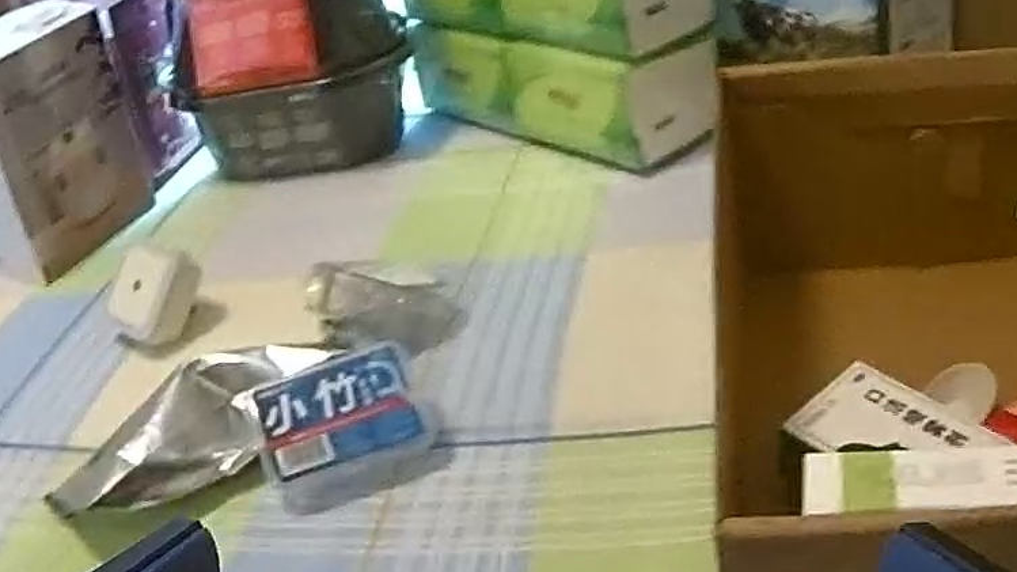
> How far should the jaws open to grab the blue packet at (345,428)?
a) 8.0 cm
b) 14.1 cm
a)
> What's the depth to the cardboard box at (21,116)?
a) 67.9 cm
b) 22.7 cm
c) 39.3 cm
a)
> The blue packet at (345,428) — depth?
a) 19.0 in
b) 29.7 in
a)
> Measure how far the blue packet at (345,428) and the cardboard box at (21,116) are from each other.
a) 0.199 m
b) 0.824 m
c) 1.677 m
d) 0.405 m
d)
